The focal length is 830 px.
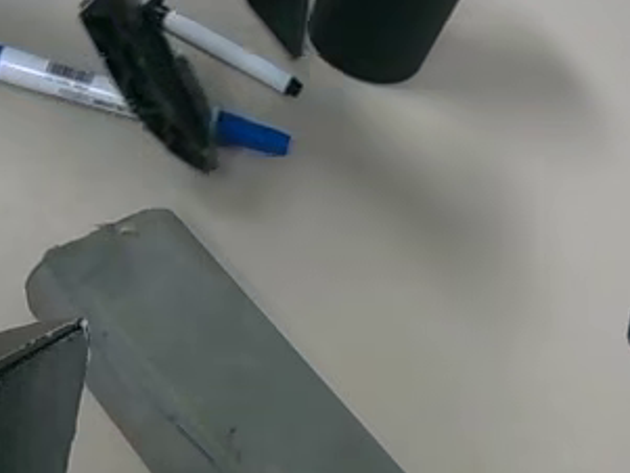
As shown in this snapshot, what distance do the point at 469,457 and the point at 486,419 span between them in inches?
0.68

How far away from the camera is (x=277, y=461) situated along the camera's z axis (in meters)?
0.22

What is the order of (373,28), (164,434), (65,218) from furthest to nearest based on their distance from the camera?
(373,28), (65,218), (164,434)

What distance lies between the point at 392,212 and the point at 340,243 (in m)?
0.03

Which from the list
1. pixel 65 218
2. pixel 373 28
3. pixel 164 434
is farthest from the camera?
pixel 373 28

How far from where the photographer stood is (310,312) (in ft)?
0.95

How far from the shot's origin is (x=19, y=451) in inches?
3.11

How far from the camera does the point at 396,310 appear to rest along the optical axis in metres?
0.30

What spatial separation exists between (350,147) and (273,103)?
0.04 metres

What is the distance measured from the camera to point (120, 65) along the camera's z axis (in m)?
0.27

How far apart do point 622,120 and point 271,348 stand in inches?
10.39

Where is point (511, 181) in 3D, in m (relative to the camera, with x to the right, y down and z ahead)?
(0.086, -0.024, 0.369)

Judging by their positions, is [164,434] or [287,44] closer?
[164,434]

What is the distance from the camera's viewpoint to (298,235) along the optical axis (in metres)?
0.31

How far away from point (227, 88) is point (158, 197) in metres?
0.07

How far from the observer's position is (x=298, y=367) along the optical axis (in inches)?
9.53

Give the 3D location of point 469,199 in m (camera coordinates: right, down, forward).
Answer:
(0.065, -0.015, 0.353)

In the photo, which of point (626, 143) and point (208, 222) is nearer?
point (208, 222)

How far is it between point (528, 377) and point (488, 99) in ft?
0.51

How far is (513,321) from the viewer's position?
316 millimetres

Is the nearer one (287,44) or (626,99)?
(287,44)

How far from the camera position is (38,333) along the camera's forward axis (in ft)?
0.30

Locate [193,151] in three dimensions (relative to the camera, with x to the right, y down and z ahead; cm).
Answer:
(-4.5, -3.1, 30.0)
